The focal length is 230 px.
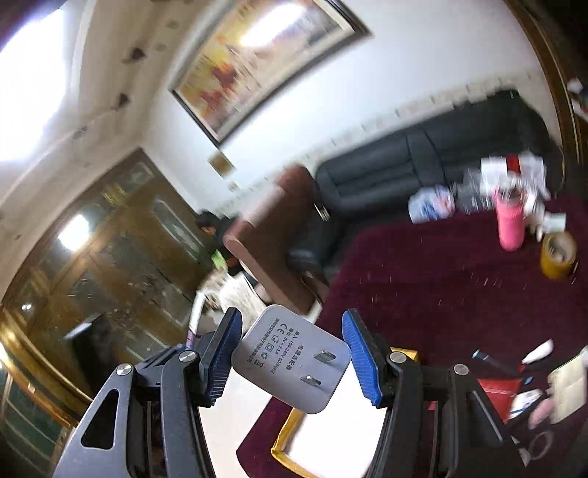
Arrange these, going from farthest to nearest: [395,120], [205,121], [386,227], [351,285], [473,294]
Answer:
1. [205,121]
2. [395,120]
3. [386,227]
4. [351,285]
5. [473,294]

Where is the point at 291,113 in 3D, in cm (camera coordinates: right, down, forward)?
(0.4, -116.2, 160.4)

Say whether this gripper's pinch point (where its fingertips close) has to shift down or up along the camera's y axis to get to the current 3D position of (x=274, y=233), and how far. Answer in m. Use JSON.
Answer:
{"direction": "up", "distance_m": 0.178}

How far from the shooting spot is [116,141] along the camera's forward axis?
2141mm

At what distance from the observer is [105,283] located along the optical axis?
2.14 meters

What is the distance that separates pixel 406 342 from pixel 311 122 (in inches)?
67.72

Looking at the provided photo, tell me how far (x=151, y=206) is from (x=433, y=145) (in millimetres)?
3282

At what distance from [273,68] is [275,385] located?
196.6 cm

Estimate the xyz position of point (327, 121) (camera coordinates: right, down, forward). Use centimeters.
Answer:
(28.6, -104.0, 153.5)

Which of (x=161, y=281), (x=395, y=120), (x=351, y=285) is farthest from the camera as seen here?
(x=161, y=281)

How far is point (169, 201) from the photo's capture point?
2.90 metres

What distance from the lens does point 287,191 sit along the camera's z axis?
5.463ft

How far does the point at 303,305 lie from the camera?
5.732 ft

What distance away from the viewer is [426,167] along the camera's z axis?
1145 millimetres

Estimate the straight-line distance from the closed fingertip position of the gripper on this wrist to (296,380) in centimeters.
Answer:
4.4

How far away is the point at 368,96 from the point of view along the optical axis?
4.051 ft

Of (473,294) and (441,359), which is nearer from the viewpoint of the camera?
(441,359)

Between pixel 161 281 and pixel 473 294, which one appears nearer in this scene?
pixel 473 294

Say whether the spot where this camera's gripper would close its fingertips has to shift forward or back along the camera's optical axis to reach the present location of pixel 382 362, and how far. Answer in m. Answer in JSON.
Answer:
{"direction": "back", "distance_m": 0.057}

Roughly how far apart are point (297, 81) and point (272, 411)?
6.372ft

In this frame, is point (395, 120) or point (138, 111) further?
point (138, 111)

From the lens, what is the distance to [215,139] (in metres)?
2.15

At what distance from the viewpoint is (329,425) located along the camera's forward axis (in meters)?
0.38

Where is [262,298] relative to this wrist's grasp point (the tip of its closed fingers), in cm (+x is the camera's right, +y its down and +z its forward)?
(-24.2, 34.0, 174.3)

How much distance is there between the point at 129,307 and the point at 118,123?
2414mm

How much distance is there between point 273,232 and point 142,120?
2.68 metres

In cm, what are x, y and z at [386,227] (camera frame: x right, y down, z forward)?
(34.9, -9.9, 77.3)
